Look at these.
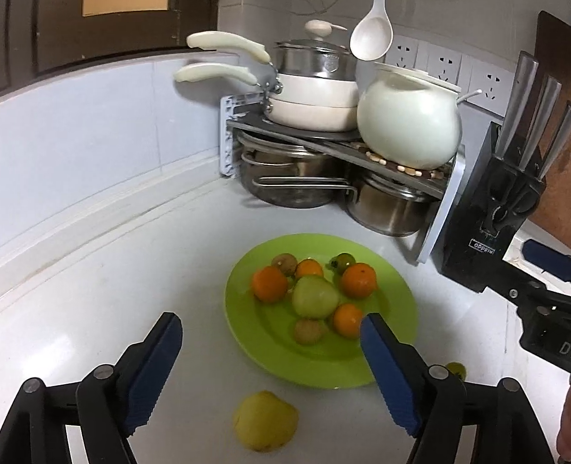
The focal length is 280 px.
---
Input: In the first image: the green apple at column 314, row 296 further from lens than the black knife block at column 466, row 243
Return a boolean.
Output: False
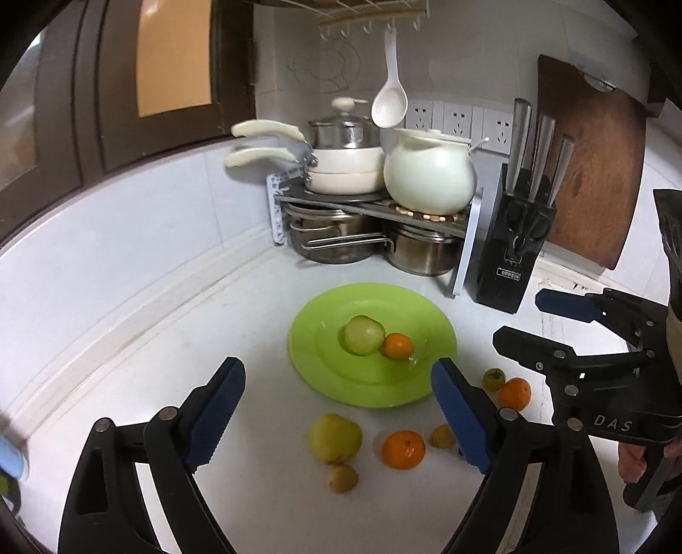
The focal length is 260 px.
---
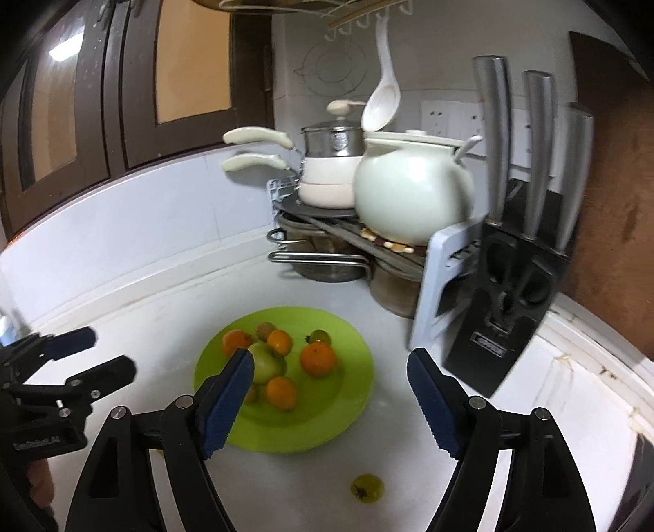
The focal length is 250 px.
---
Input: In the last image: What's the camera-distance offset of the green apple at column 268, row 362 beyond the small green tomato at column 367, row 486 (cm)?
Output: 9.8 centimetres.
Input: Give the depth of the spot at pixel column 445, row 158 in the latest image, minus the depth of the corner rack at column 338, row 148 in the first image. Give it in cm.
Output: -16.2 centimetres.
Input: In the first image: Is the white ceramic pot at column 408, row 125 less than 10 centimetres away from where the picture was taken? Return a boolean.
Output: False
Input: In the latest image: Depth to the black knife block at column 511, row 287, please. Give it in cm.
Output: 17.7 centimetres.
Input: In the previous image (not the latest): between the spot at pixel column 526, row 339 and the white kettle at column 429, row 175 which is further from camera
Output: The white kettle at column 429, row 175.
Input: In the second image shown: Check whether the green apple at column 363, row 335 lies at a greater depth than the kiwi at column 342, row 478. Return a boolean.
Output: True
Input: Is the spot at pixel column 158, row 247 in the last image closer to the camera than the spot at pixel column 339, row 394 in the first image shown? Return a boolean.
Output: False
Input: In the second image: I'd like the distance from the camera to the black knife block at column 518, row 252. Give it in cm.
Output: 33.1 centimetres.
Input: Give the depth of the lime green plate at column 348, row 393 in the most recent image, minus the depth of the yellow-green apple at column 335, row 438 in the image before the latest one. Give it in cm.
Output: 5.5 centimetres.
